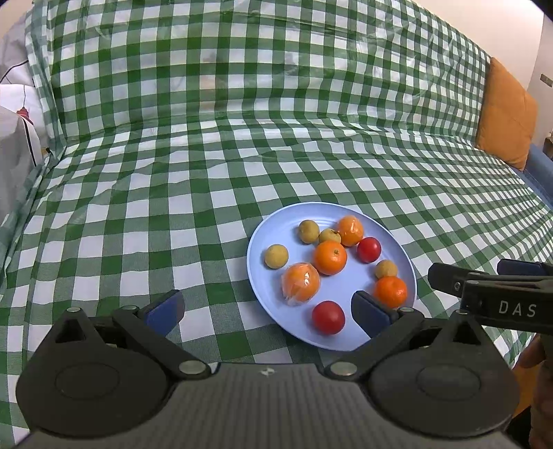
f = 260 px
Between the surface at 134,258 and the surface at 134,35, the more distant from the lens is the surface at 134,35.
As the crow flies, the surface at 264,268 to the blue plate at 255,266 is 1 cm.
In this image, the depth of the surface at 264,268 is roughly 28 cm.
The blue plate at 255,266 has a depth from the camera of 27 cm.
